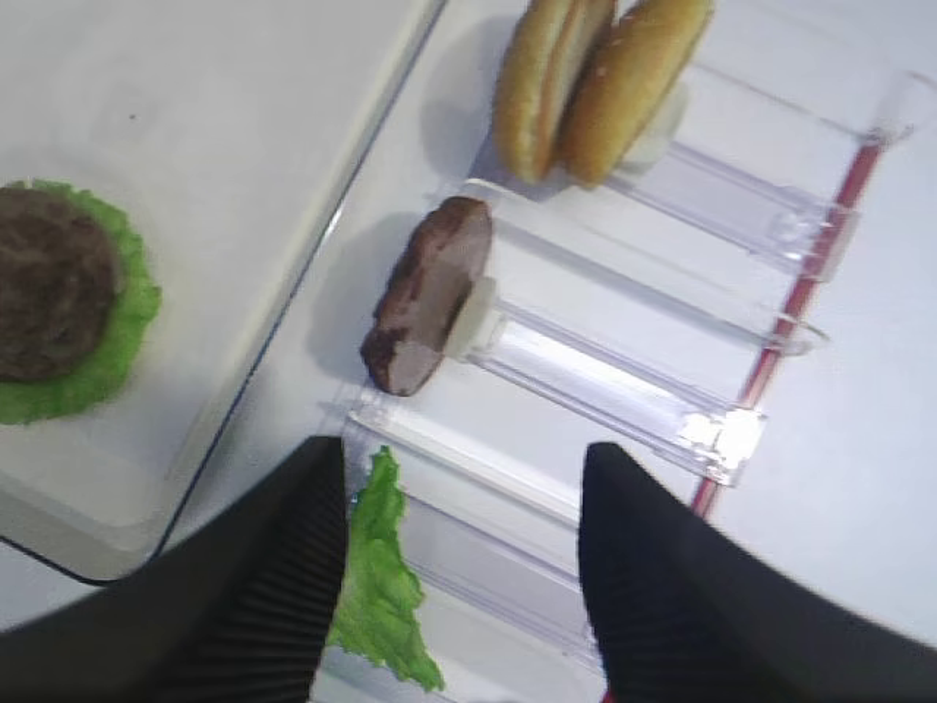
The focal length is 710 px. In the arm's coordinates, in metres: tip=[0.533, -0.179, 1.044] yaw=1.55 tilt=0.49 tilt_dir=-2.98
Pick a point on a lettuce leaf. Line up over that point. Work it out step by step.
Lettuce leaf: pixel (375, 626)
Going straight down, the gripper lands at: (511, 427)
Error right in the picture ≈ -0.050 m
Error up in the picture ≈ -0.075 m
Picture right, in the arm's axes = (cos(yaw), sin(yaw)) = (cos(1.55), sin(1.55)) = (0.021, 1.000)
Picture up, in the arm's axes = (-sin(yaw), cos(yaw)) = (-1.000, 0.021)
Move = error right × picture right + error up × picture up = -0.050 × (0.021, 1.000) + (-0.075) × (-1.000, 0.021) = (0.074, -0.052) m
Goal = tip + move = (0.533, -0.179) + (0.074, -0.052) = (0.607, -0.231) m
Distance to move = √(0.074² + (-0.052)²) = 0.090 m
Lined up to begin with (within 0.02 m)? 0.090 ≥ 0.02, so no
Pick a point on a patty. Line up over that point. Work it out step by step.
Patty: pixel (60, 271)
Going straight down, the gripper lands at: (511, 427)
Error right in the picture ≈ -0.201 m
Error up in the picture ≈ 0.070 m
Picture right, in the arm's axes = (cos(yaw), sin(yaw)) = (cos(1.55), sin(1.55)) = (0.021, 1.000)
Picture up, in the arm's axes = (-sin(yaw), cos(yaw)) = (-1.000, 0.021)
Move = error right × picture right + error up × picture up = -0.201 × (0.021, 1.000) + 0.070 × (-1.000, 0.021) = (-0.074, -0.200) m
Goal = tip + move = (0.533, -0.179) + (-0.074, -0.200) = (0.459, -0.379) m
Distance to move = √((-0.074)² + (-0.200)²) = 0.213 m
Lined up to begin with (within 0.02 m)? 0.213 ≥ 0.02, so no
